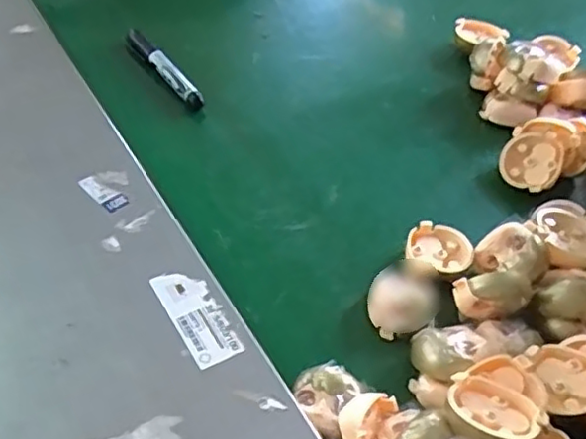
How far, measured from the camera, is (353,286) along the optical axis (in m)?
0.480

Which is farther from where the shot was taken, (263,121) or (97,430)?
(263,121)

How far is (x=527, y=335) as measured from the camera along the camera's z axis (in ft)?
1.428

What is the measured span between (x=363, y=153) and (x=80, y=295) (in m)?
0.275

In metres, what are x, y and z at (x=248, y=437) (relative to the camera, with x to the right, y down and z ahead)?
(-0.026, 0.126, 0.361)

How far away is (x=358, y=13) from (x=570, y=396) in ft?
1.582

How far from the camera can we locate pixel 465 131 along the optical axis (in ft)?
1.975

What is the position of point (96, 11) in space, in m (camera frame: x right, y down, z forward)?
(-0.292, -0.309, 0.938)

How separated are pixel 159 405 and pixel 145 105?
1.089 ft

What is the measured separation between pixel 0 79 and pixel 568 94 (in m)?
0.499

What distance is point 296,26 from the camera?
0.708m

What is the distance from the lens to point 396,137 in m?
0.589

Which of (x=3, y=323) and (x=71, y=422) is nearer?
(x=71, y=422)

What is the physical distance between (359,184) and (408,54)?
7.82 inches

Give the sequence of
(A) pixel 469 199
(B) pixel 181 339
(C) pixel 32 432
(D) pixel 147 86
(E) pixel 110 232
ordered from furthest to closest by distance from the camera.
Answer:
(D) pixel 147 86
(A) pixel 469 199
(E) pixel 110 232
(B) pixel 181 339
(C) pixel 32 432

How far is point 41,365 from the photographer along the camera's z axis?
381 mm

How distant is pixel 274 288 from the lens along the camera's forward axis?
475mm

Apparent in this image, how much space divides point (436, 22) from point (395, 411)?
18.65 inches

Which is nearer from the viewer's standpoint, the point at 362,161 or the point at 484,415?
the point at 484,415

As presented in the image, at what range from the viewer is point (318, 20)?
2.378ft

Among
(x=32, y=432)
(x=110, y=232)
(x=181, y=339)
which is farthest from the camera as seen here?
(x=110, y=232)

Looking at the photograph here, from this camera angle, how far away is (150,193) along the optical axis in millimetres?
477

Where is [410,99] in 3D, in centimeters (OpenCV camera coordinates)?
(11.0, -11.4, 62.5)
